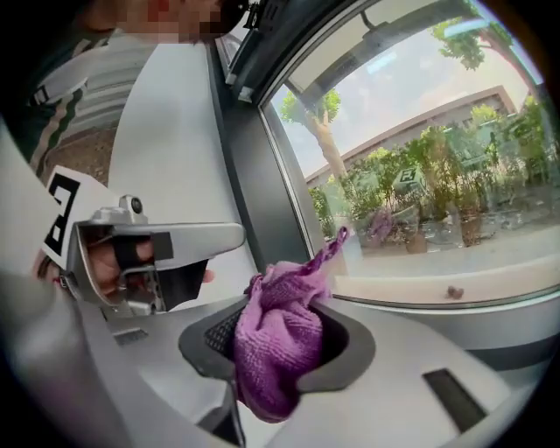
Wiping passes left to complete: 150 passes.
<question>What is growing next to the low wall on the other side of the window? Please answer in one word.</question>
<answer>Plants</answer>
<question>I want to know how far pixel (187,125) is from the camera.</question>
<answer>Depth: 9 inches.</answer>
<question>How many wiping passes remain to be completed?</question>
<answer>There are 150 wiping passes remaining.</answer>
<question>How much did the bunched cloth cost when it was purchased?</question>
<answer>The price of the cloth cannot be determined from the photo.</answer>
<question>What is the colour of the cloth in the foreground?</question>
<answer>Purple</answer>
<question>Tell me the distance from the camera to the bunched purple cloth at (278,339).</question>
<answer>2 inches.</answer>
